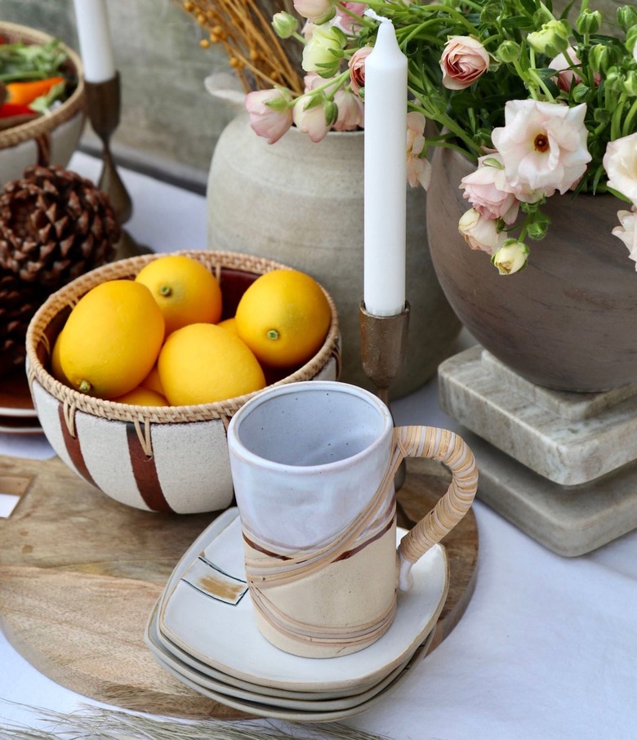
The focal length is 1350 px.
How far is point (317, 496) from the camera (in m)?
0.640
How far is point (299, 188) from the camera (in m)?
0.861
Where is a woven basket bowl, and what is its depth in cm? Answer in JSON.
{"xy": [151, 434], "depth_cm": 74.8}
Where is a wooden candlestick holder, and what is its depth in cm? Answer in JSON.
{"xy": [109, 173], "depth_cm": 115.2}
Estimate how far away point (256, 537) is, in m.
0.666
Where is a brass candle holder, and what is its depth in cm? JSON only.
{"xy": [385, 357], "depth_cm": 74.6}
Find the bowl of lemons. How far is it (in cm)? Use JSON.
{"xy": [171, 367], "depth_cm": 78.2}
